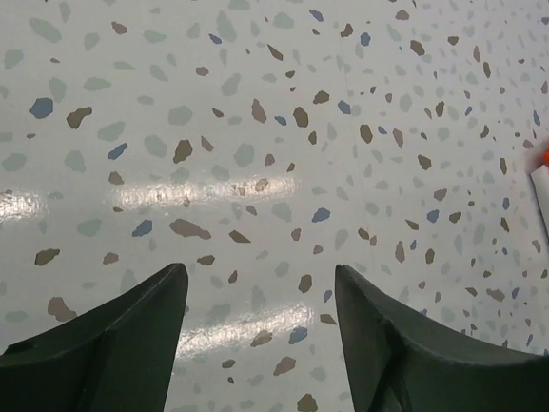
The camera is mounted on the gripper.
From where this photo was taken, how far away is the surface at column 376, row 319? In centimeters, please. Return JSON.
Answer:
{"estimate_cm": 8.9}
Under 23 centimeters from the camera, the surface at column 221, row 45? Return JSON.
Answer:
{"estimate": false}
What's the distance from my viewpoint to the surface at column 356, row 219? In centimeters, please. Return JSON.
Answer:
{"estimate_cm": 34.1}
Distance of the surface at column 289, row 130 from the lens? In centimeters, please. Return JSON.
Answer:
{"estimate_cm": 32.3}
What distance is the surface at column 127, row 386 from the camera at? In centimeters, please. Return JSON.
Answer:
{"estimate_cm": 8.9}
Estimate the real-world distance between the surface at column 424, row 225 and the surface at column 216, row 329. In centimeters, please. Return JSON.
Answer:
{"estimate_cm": 23.1}
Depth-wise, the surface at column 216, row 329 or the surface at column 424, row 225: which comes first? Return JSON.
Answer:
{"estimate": "surface at column 216, row 329"}
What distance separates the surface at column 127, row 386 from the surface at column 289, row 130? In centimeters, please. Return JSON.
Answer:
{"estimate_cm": 26.3}
